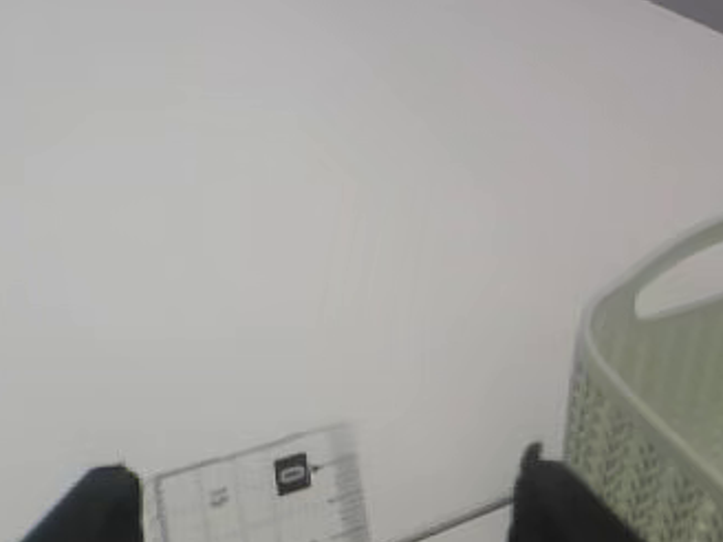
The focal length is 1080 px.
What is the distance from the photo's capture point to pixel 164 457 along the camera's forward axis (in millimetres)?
338

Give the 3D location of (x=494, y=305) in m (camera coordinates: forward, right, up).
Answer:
(0.435, 0.053, -0.014)

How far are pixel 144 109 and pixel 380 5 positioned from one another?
0.24 meters

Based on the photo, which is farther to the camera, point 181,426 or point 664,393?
point 181,426

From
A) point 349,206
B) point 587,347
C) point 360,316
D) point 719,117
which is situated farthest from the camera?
point 719,117

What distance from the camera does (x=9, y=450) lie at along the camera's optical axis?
33.2 cm

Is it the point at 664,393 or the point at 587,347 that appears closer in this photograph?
the point at 587,347

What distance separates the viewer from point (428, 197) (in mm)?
507

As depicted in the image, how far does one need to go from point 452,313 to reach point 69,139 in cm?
21.3

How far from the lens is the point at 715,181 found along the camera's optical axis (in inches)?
21.79

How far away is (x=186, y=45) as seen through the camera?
0.63 meters

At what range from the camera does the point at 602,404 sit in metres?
0.25

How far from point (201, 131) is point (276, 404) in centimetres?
21.5

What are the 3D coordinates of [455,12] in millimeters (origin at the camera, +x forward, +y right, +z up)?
(734, 63, 175)

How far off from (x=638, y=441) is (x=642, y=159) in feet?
1.15

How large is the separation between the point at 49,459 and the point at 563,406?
17.5 centimetres

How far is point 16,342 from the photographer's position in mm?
379

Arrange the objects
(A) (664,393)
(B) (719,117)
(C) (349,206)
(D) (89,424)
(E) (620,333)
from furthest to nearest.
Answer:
(B) (719,117)
(C) (349,206)
(D) (89,424)
(A) (664,393)
(E) (620,333)

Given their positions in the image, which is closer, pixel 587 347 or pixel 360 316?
pixel 587 347

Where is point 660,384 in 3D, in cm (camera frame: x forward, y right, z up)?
(31.0, 8.4, -3.2)

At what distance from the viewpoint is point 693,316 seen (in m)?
0.31

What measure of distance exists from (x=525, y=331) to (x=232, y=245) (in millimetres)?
125

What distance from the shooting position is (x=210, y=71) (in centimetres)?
60.2
